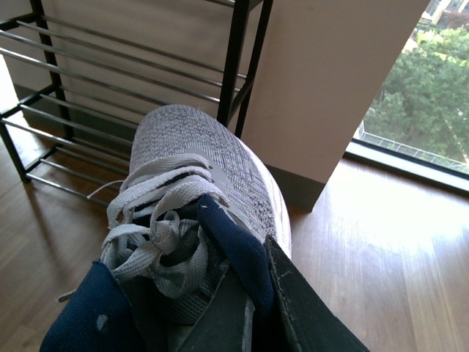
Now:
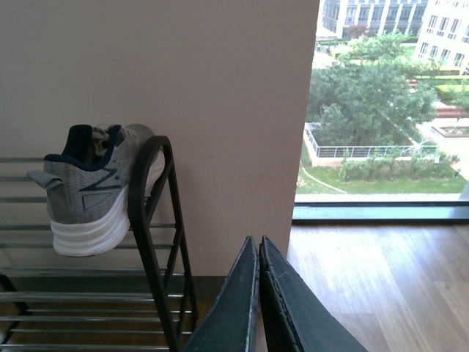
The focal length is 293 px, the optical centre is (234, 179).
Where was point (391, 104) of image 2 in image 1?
[460, 113]
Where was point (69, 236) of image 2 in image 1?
hidden
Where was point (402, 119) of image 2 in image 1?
[466, 132]
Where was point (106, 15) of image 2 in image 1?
out of view
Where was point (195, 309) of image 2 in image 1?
hidden
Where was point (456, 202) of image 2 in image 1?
out of view
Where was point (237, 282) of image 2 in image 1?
on the gripper
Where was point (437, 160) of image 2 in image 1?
out of view
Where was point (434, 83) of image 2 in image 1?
out of view
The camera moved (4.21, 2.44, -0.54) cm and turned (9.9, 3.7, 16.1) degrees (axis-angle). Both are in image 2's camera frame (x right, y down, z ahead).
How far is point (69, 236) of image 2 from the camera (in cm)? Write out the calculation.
Same point in image 1: hidden, so can't triangulate
Depth by eye ≈ 30.0 cm
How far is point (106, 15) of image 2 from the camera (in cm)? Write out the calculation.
Same point in image 1: out of view, so can't triangulate
Depth by eye ≈ 42.4 cm
